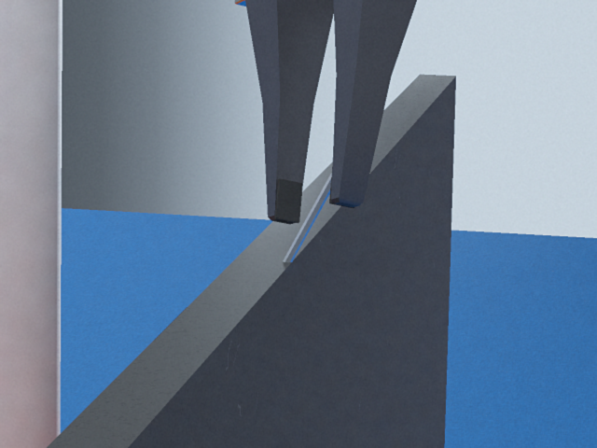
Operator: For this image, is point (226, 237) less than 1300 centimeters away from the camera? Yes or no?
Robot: yes
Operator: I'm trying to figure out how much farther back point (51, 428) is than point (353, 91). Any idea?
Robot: Just about 35.7 centimeters.
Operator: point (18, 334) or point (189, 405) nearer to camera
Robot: The nearer one is point (189, 405).
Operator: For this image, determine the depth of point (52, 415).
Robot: Close to 110.7 centimeters.
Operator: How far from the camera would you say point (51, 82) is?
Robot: About 106.8 centimeters.
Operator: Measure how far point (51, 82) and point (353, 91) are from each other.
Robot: About 34.5 centimeters.
